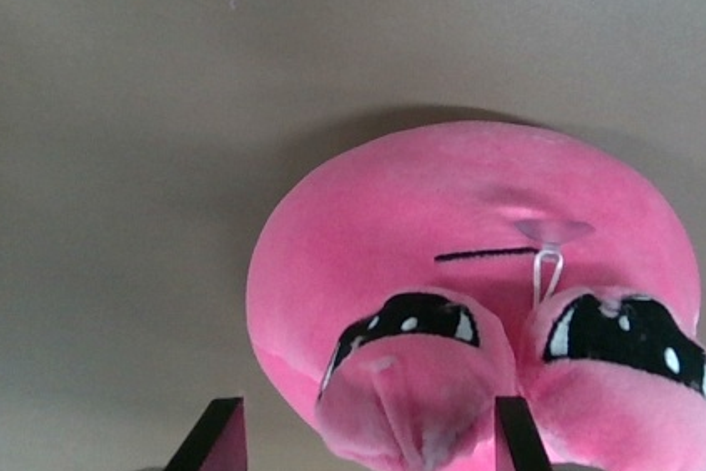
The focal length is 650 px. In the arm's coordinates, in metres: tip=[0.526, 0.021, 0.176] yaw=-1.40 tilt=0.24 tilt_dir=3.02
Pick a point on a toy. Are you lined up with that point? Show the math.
Toy: pixel (458, 266)
Spot straight below the gripper: (368, 424)
Gap right in the picture ≈ 0.023 m
Gap up in the picture ≈ 0.016 m
Picture right, in the arm's axes = (cos(yaw), sin(yaw)) = (cos(-1.40), sin(-1.40)) = (0.170, -0.985)
Picture up, in the arm's axes = (-sin(yaw), cos(yaw)) = (0.985, 0.170)
Move = gap right × picture right + gap up × picture up = 0.023 × (0.170, -0.985) + 0.016 × (0.985, 0.170) = (0.020, -0.020) m
New position = tip + move = (0.526, 0.021) + (0.020, -0.020) = (0.546, 0.001) m
Length of the move = √(0.020² + (-0.020)²) = 0.028 m
Lined up (within 0.02 m)? 0.028 ≥ 0.02, so no
